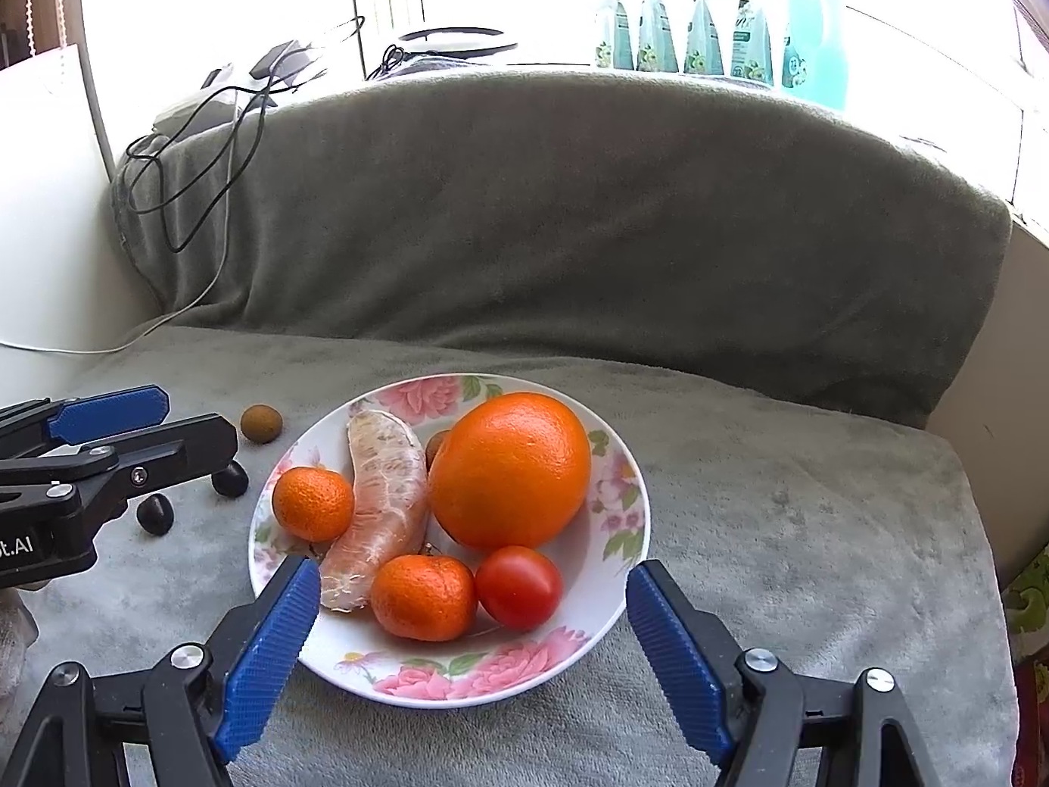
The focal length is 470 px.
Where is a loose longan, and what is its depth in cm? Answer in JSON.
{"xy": [260, 422], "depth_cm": 27.6}
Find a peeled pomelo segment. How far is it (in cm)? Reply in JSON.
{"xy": [383, 491], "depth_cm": 21.3}
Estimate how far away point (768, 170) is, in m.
0.197
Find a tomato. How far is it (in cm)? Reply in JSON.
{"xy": [518, 585], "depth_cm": 16.0}
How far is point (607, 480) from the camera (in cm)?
20.8
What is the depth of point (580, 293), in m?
0.304
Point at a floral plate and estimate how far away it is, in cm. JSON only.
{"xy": [512, 678], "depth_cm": 14.5}
